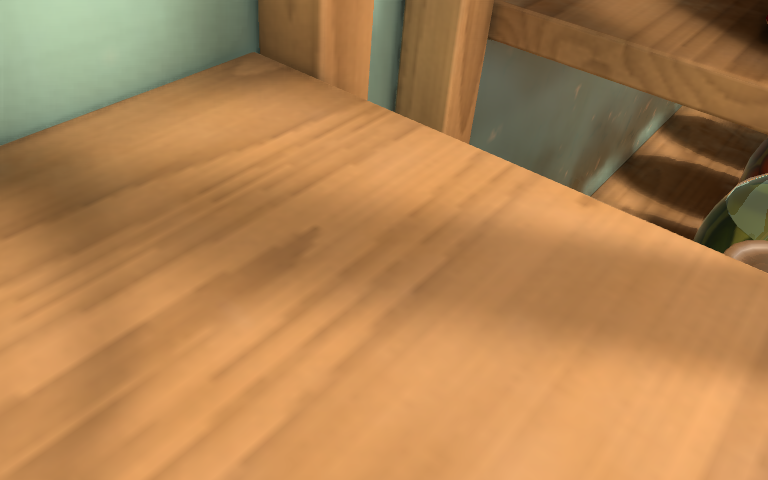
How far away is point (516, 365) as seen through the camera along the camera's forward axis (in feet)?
0.57

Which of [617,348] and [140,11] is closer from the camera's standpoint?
[617,348]

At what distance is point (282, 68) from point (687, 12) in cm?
25.3

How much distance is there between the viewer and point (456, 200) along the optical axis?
0.23 meters

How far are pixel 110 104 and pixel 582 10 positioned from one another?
26.5 cm

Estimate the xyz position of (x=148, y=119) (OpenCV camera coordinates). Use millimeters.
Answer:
(-89, -45, 258)

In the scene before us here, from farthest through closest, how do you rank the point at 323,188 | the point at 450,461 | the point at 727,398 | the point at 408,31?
1. the point at 408,31
2. the point at 323,188
3. the point at 727,398
4. the point at 450,461

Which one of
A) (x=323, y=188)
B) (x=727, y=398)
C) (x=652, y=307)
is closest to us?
(x=727, y=398)

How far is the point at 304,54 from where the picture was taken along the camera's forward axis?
0.30 m

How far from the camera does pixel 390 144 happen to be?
0.842 ft

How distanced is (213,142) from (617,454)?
6.70 inches

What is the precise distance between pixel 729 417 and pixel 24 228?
7.84 inches

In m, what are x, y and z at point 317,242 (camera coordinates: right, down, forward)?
(-0.020, 0.001, 0.207)

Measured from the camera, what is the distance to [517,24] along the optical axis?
39.3 cm

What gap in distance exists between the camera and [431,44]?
0.39 metres

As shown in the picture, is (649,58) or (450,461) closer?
(450,461)

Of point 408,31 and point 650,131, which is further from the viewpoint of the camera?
point 650,131

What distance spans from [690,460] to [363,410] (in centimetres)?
7.5

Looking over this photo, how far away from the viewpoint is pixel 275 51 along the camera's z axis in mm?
307

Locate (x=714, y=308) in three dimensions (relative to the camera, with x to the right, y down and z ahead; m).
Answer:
(0.095, 0.020, 0.197)

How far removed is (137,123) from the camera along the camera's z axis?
25.5cm

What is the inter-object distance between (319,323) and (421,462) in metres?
0.05

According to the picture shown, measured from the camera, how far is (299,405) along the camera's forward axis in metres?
0.16
